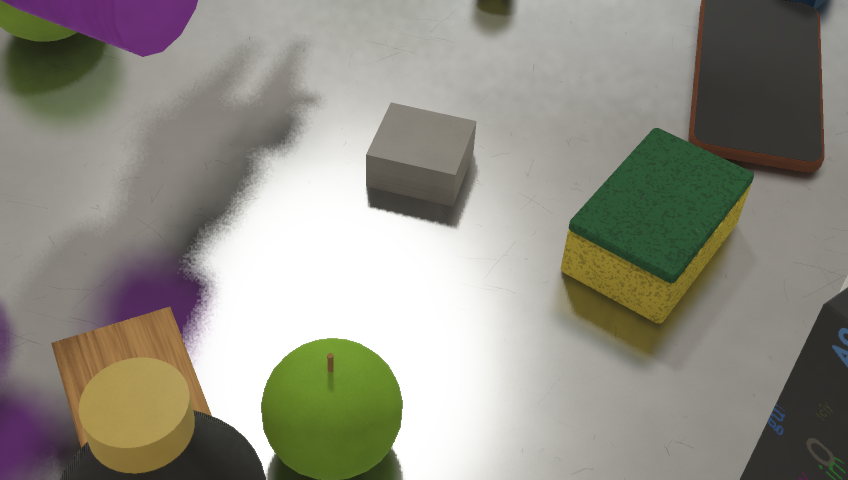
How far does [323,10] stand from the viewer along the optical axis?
0.723m

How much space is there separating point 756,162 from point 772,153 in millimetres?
10

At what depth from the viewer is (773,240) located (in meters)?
0.600

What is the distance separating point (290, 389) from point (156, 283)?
13.6 centimetres

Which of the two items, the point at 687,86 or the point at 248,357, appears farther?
the point at 687,86

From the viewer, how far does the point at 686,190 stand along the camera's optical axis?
22.40 inches

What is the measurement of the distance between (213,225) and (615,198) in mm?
210

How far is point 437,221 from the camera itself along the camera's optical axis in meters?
0.600

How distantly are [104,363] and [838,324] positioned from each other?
302 millimetres

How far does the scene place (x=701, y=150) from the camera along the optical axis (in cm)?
59.0

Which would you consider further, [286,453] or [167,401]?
[286,453]

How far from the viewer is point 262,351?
0.537 metres

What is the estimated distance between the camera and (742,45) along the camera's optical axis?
2.302ft

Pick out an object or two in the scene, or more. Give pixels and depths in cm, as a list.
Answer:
- block [420,154]: 60.0 cm
- sponge [655,223]: 55.2 cm

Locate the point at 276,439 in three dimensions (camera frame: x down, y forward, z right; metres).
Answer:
(0.083, 0.464, -0.061)

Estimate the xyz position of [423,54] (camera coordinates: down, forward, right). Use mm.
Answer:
(-116, 696, 0)

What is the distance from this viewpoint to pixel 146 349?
48.9 centimetres

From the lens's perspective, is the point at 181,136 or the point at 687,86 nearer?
the point at 181,136
